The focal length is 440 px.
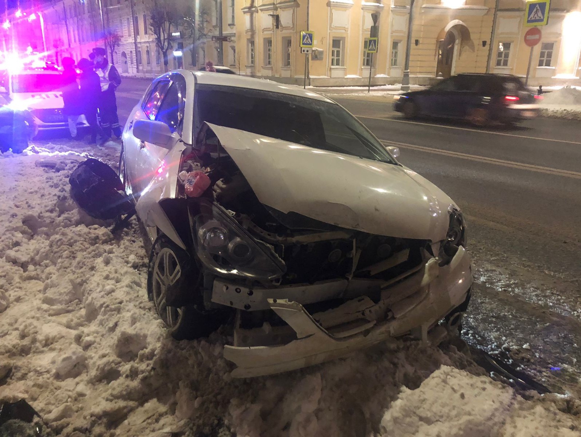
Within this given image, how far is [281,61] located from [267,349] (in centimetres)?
3311

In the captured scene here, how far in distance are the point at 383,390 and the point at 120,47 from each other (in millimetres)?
64426

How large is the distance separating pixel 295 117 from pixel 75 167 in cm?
371

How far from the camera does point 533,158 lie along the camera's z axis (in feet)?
29.1

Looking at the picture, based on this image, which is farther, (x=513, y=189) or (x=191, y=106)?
(x=513, y=189)

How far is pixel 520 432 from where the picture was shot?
7.02 feet

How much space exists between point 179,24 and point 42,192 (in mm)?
44161

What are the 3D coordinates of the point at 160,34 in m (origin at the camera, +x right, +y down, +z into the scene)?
(-13.56, -19.13, 45.34)

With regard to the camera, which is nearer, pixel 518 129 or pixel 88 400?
pixel 88 400

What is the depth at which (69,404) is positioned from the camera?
7.61ft

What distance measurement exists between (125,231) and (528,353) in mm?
3687

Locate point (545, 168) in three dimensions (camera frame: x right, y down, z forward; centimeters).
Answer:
(468, -91, 799)

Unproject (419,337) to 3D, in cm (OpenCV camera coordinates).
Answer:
(74, 68, 250)

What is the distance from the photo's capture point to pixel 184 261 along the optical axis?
2.48 m

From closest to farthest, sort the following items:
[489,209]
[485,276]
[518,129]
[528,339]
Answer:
[528,339] < [485,276] < [489,209] < [518,129]

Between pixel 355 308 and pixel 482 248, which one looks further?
pixel 482 248

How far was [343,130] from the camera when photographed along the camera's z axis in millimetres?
3973

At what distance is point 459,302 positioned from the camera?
269 cm

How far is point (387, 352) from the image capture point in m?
2.69

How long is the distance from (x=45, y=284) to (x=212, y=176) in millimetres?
1756

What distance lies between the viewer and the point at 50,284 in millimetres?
3389

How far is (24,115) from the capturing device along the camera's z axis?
8.16 meters

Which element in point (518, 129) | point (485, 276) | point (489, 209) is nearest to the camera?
point (485, 276)
